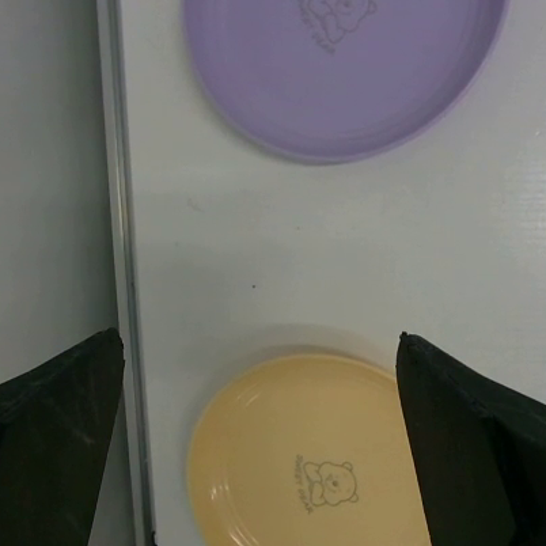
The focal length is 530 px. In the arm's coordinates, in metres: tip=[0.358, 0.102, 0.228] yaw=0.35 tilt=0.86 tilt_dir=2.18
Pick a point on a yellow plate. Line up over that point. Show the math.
Yellow plate: at (306, 504)
Going straight down, the gripper lands at: (369, 291)
Error right in the picture ≈ -0.047 m
Error up in the picture ≈ -0.155 m
Picture right, in the arm's axes = (cos(yaw), sin(yaw)) = (cos(0.35), sin(0.35)) = (0.939, 0.343)
Picture up, in the arm's axes = (-sin(yaw), cos(yaw)) = (-0.343, 0.939)
Move = error right * picture right + error up * picture up = -0.047 * (0.939, 0.343) + (-0.155) * (-0.343, 0.939) = (0.009, -0.162) m
New position = tip + move = (0.358, 0.102) + (0.009, -0.162) = (0.367, -0.060) m
Distance to move = sqrt(0.009^2 + (-0.162)^2) = 0.162 m
Lined up already (within 0.02 m)? 0.162 >= 0.02, so no
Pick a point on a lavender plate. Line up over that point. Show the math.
Lavender plate: at (330, 56)
Going straight down, the gripper lands at: (369, 291)
Error right in the picture ≈ -0.023 m
Error up in the picture ≈ 0.151 m
Picture right, in the arm's axes = (cos(yaw), sin(yaw)) = (cos(0.35), sin(0.35)) = (0.939, 0.343)
Picture up, in the arm's axes = (-sin(yaw), cos(yaw)) = (-0.343, 0.939)
Move = error right * picture right + error up * picture up = -0.023 * (0.939, 0.343) + 0.151 * (-0.343, 0.939) = (-0.073, 0.134) m
New position = tip + move = (0.358, 0.102) + (-0.073, 0.134) = (0.285, 0.236) m
Distance to move = sqrt((-0.073)^2 + 0.134^2) = 0.153 m
Lined up already (within 0.02 m)? 0.153 >= 0.02, so no
